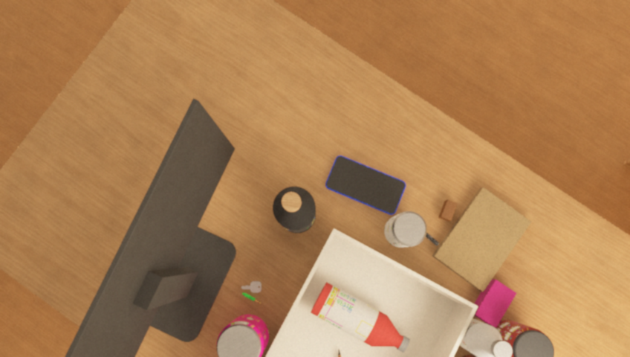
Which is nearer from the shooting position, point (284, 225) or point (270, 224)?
point (284, 225)

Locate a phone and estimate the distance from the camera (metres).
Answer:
(365, 184), 1.164 metres

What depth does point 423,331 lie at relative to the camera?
1.129 m

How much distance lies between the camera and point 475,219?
1.136 meters

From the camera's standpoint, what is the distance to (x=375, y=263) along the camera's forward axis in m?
1.147

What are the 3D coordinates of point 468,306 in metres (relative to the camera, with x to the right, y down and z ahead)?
(0.288, 0.239, 1.045)

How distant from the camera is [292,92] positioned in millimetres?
1199

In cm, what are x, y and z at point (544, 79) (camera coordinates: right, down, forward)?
(75.4, -32.6, 183.1)

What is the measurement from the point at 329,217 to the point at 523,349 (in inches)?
17.42

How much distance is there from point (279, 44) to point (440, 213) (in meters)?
0.501

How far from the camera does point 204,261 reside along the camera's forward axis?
114.1 cm

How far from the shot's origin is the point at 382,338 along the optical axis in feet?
3.497

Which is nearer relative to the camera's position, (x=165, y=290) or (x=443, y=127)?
(x=165, y=290)

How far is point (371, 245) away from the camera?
1.155m

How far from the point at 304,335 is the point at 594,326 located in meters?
0.590

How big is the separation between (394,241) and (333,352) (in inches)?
10.33

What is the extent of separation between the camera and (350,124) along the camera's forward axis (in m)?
1.190

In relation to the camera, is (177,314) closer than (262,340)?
No
